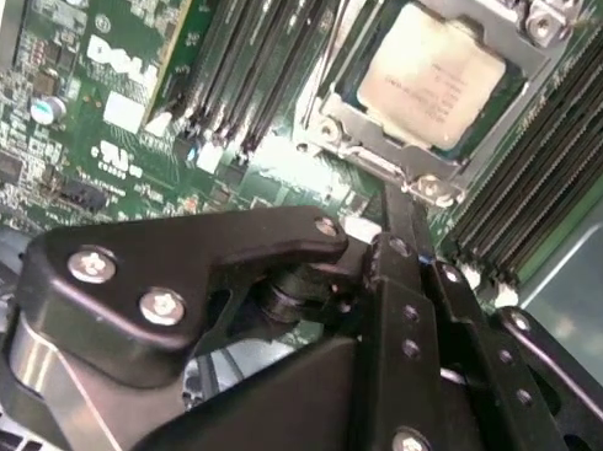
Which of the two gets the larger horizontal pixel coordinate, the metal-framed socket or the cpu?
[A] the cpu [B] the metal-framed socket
A

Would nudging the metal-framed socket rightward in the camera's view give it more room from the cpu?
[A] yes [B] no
B

